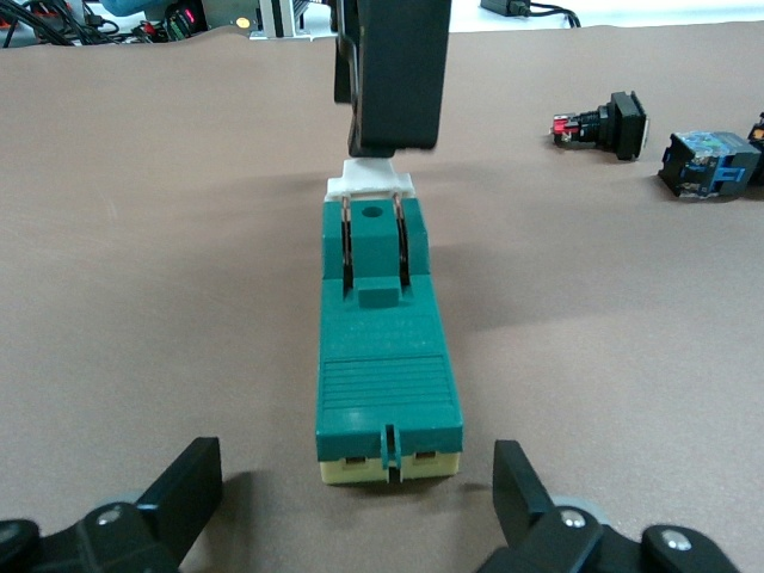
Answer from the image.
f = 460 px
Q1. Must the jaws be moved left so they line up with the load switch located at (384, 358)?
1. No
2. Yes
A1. 1. No

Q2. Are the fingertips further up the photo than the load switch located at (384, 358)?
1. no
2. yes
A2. 1. no

